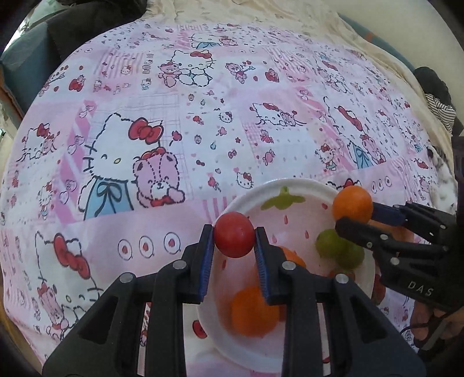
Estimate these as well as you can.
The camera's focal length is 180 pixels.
[request] How far does the camera sit from the pink Hello Kitty cloth? Roughly is fine.
[reply] Approximately 19 cm.
[request] How far does the camera sit from the small red round fruit? Roughly is fine.
[reply] Approximately 10 cm.
[request] How far does the camera sit from the white plate? Roughly is fine.
[reply] Approximately 17 cm.
[request] Does the small red round fruit measure less than 1 cm from side to side? Reply YES or NO.
[reply] NO.
[request] distance between the pink Hello Kitty cloth @ (203, 130) and the white plate @ (304, 188)? Roughly is fine.
[reply] Approximately 12 cm.
